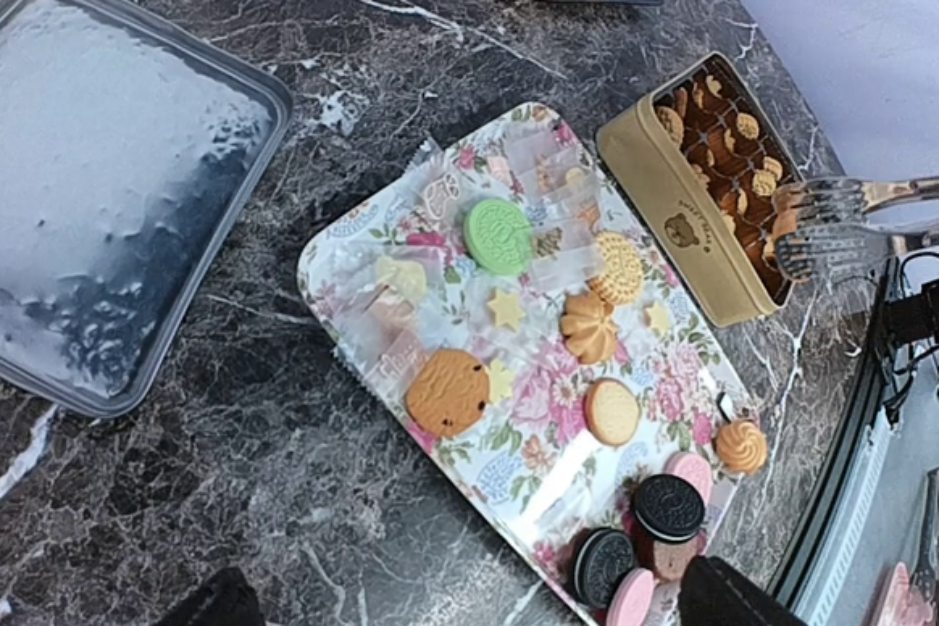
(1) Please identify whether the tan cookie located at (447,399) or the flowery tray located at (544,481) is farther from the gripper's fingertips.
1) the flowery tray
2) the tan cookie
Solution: 1) the flowery tray
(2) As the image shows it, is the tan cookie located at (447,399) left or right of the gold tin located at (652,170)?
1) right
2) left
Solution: 2) left
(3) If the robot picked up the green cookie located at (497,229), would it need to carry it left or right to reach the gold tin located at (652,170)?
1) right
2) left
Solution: 1) right
